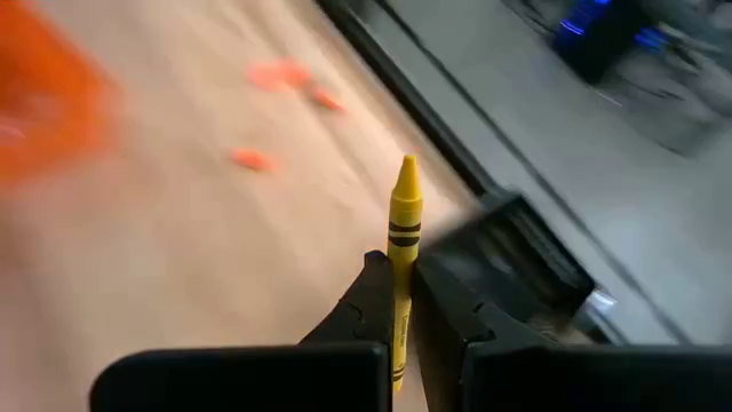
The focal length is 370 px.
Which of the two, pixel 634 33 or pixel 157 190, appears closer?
pixel 157 190

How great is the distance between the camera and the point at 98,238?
23.9cm

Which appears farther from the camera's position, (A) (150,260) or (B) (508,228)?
(B) (508,228)

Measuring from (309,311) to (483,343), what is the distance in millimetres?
217

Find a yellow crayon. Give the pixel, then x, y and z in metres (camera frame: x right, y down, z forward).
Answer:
[403,218], at (0.008, 0.003, 0.095)

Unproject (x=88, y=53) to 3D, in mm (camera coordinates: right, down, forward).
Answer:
(-239, -128, 308)

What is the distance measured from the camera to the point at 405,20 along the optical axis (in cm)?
213.5

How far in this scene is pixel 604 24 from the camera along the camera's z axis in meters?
2.27

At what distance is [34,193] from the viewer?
240 millimetres

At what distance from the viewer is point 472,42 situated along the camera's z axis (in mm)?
2249

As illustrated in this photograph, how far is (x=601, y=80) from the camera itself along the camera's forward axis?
2.45 meters

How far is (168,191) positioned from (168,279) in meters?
0.07

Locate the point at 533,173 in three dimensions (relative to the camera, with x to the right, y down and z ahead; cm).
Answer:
(78.2, -15.7, 180.3)

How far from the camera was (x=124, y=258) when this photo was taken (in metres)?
0.24

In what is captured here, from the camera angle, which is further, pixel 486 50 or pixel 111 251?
pixel 486 50

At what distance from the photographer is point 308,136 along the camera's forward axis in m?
0.34

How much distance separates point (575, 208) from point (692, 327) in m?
0.70

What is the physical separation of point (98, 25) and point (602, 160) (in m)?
2.31
